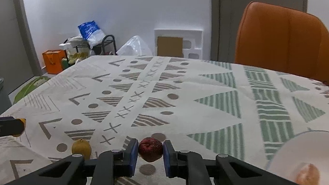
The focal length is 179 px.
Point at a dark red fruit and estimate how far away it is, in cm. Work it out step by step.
Pixel: (150, 150)
Edges: (150, 137), (150, 162)
Apparent size = 162 - 137 = 25 px
True size ~ 1.9 cm
Distance from the camera = focal length * true size / apparent size = 179 * 1.9 / 25 = 13.6 cm
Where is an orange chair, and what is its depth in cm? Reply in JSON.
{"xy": [285, 43], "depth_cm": 50.0}
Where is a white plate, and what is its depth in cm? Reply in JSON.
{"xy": [300, 143], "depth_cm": 14.1}
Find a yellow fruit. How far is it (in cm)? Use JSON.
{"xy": [81, 148], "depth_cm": 19.3}
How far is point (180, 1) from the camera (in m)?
1.392
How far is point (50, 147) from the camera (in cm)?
22.1
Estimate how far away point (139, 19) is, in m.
1.622
